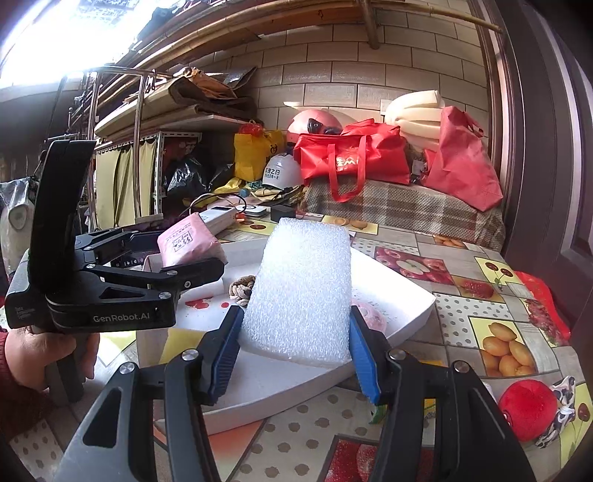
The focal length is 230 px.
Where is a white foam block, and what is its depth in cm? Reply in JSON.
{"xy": [297, 312], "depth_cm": 11.1}
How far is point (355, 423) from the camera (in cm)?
13.5
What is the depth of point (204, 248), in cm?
16.1
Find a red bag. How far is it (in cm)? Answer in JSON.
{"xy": [369, 148], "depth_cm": 64.9}
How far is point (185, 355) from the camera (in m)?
0.074
